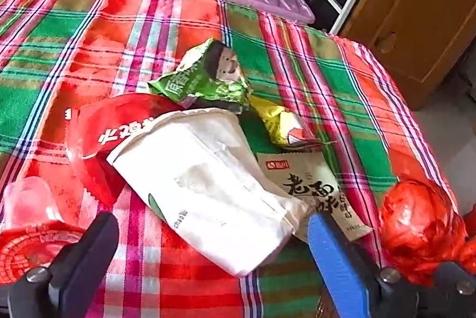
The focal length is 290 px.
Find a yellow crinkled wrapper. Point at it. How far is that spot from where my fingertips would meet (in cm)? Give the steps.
Where the fingertips would meet: pixel (211, 212), depth: about 13.1 cm
Yellow crinkled wrapper: pixel (278, 124), depth: about 18.6 cm
Ahead = object depth - fingertip depth = 18.6 - 13.1 = 5.5 cm
Right of the fingertips: about 4.3 cm
Down from the fingertips: about -4.3 cm
Total distance = sqrt(ahead^2 + right^2 + down^2) = sqrt(5.5^2 + 4.3^2 + (-4.3)^2) = 8.2 cm
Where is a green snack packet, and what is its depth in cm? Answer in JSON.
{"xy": [207, 81], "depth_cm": 18.6}
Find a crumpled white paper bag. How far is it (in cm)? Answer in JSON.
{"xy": [212, 185], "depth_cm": 12.2}
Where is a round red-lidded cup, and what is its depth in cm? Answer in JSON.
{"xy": [23, 251], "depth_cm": 8.2}
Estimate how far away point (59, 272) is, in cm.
6.9
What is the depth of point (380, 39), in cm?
108.6
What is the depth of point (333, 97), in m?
0.267
